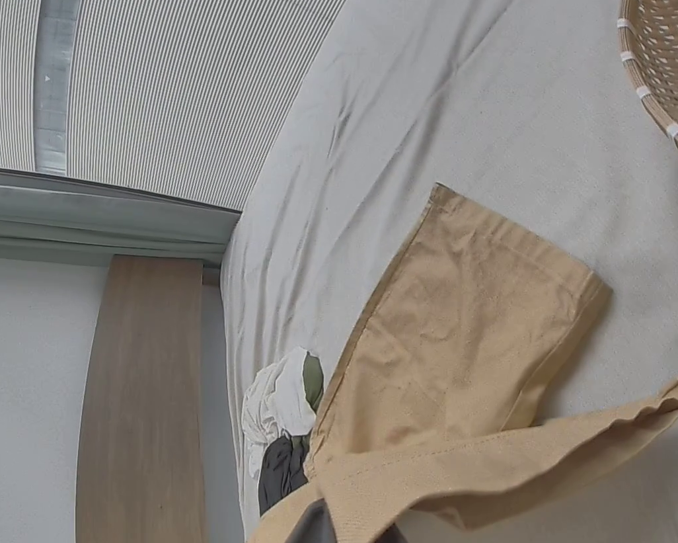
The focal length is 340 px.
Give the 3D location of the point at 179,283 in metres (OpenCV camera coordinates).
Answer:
(-0.657, 0.037, 1.344)

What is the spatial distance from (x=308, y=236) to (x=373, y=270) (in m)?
0.245

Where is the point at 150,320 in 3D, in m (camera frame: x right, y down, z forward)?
(-0.705, 0.167, 1.181)

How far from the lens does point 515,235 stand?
29.1 cm

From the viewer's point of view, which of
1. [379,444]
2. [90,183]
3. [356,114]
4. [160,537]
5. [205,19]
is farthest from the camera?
[90,183]

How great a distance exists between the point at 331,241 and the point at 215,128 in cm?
83.7

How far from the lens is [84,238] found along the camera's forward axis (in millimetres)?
1157

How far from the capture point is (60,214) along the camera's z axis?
105.5 cm

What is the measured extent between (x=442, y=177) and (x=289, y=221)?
1.599 feet

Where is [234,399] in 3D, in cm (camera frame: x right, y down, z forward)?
(-32.2, 38.6, 97.8)

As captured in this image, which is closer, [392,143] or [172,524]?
[392,143]

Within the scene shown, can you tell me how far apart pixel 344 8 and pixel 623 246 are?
926mm

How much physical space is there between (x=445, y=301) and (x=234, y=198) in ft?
3.975

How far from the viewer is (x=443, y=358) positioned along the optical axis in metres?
0.335

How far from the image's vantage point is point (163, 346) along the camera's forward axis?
3.721 ft

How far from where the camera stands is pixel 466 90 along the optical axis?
37.8 centimetres

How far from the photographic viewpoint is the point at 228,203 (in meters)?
1.399

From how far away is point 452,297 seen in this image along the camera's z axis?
1.127 ft

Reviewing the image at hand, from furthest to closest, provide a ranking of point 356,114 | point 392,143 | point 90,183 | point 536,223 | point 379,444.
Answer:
point 90,183 > point 356,114 > point 392,143 > point 379,444 > point 536,223

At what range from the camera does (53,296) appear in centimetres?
112.0

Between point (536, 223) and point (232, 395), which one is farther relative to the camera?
point (232, 395)

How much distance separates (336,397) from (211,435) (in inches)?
30.25

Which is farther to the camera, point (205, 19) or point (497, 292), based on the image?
point (205, 19)
